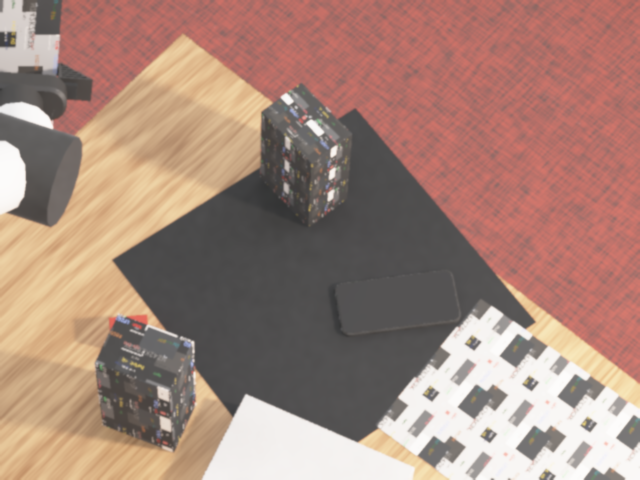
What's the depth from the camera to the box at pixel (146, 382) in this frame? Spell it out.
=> Two hundred sixty-one centimetres
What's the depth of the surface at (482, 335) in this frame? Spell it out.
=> Two hundred eighty-four centimetres
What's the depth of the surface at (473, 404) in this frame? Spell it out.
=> Two hundred eighty centimetres
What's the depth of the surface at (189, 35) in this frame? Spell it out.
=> Four hundred five centimetres
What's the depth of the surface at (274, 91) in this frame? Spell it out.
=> Four hundred one centimetres
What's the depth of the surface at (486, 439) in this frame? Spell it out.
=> Two hundred seventy-eight centimetres
